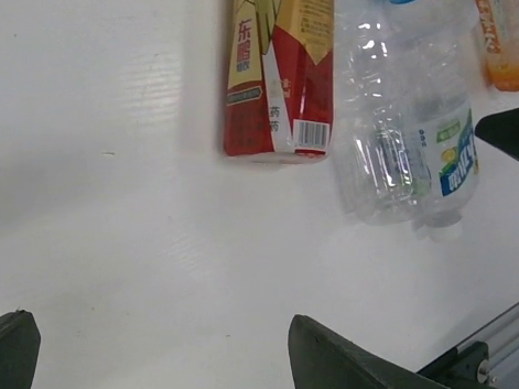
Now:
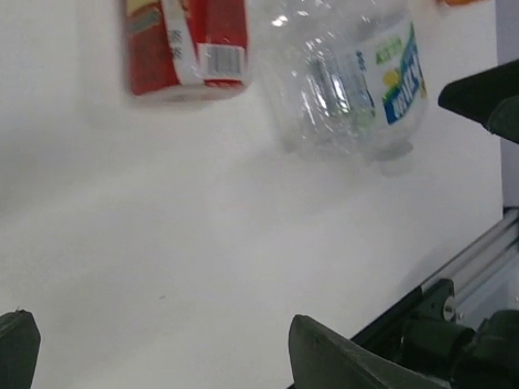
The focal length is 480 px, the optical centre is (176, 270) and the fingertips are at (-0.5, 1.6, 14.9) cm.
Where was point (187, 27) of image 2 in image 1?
[285, 104]
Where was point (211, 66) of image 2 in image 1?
[302, 138]
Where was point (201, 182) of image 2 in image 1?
[271, 234]
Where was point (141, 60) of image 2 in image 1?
[237, 126]
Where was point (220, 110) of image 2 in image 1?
[295, 173]
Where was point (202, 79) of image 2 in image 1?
[293, 149]
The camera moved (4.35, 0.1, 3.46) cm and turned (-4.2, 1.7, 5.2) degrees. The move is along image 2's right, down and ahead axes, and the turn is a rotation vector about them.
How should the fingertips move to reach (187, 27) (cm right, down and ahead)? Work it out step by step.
Match in image 1: (285, 104)
Lens distortion: small
Corrected for the turn = (285, 104) rotated by (4.2, -1.7, -5.2) degrees = (256, 56)
Disparity in x = 256 - 187 = 69 px
Pixels from centre = 256 - 176 = 80 px
Depth = (focal length · move right - pixels from centre · move ahead) / disparity = (480 · 4.35 - 80 · 3.46) / 69 = (2088 - 276.8) / 69 = 1811.2 / 69 = 26.2 cm
Right of the camera = (x - centre x) · depth / focal length = (187 - 176) · 26.2 / 480 = 0.6 cm
Down from the camera = (y - centre y) · depth / focal length = (27 - 270) · 26.2 / 480 = -13.3 cm
Offset = (right, down, depth) - fingertips = (0.6, -13.3, 26.2) - (-0.5, 1.6, 14.9) = (1.1, -14.9, 11.3) cm
Between the fingers? no
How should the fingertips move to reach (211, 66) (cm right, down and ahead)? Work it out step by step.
Match in image 1: (302, 138)
Lens distortion: small
Corrected for the turn = (302, 138) rotated by (4.2, -1.7, -5.2) degrees = (275, 90)
Disparity in x = 275 - 211 = 64 px
Pixels from centre = 275 - 176 = 99 px
Depth = (focal length · move right - pixels from centre · move ahead) / disparity = (480 · 4.35 - 99 · 3.46) / 64 = (2088 - 342.54) / 64 = 1745.46 / 64 = 27.3 cm
Right of the camera = (x - centre x) · depth / focal length = (211 - 176) · 27.3 / 480 = 2.0 cm
Down from the camera = (y - centre y) · depth / focal length = (66 - 270) · 27.3 / 480 = -11.6 cm
Offset = (right, down, depth) - fingertips = (2.0, -11.6, 27.3) - (-0.5, 1.6, 14.9) = (2.5, -13.2, 12.4) cm
Between the fingers? no
